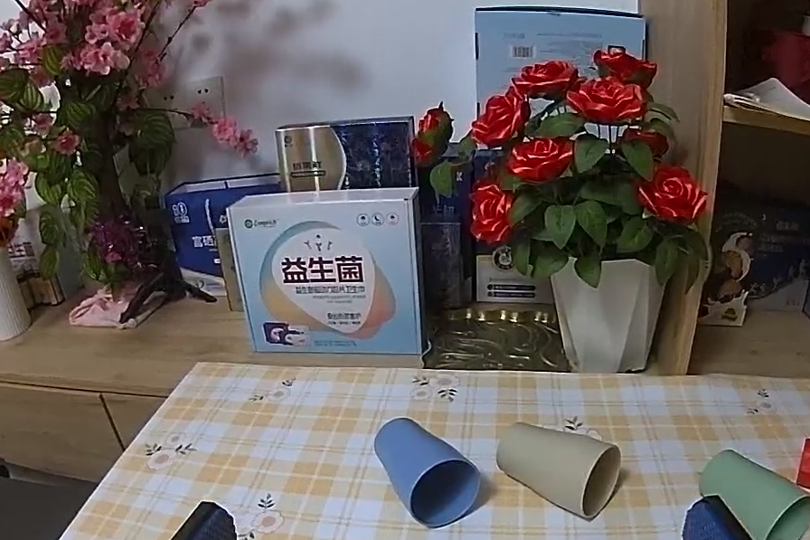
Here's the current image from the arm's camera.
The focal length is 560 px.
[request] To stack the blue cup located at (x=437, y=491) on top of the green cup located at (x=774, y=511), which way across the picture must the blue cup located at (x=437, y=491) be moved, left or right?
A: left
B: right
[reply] B
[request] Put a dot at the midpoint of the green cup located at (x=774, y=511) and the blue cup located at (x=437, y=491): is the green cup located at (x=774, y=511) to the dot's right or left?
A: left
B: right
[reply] B
